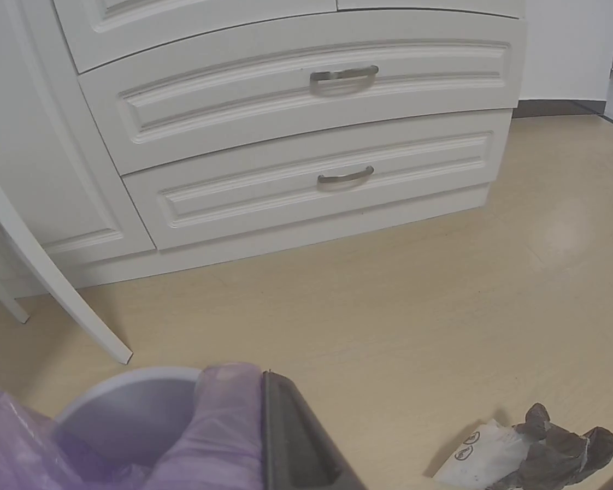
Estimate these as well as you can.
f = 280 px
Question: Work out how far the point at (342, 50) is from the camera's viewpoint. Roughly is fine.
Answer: ~15 inches.

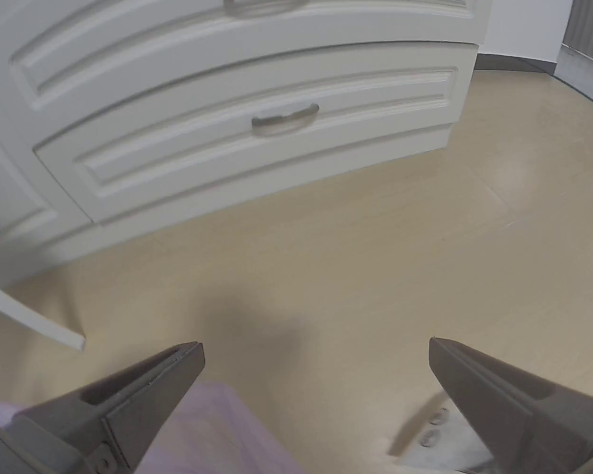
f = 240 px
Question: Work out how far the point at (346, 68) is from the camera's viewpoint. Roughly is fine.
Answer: ~13 inches.

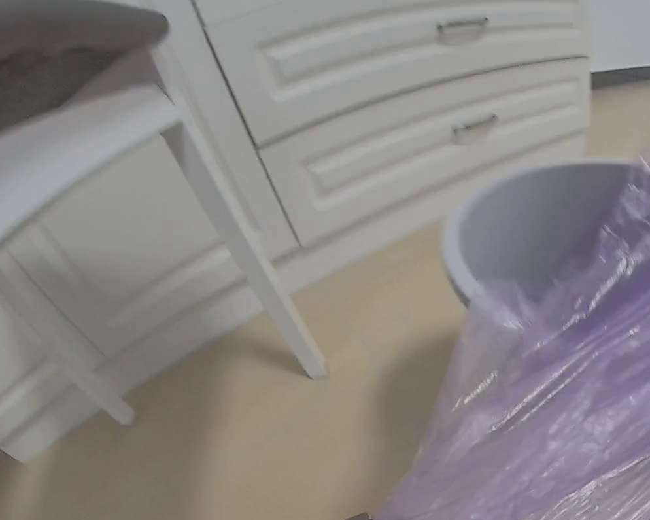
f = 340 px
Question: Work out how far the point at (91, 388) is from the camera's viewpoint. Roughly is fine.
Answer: ~19 inches.

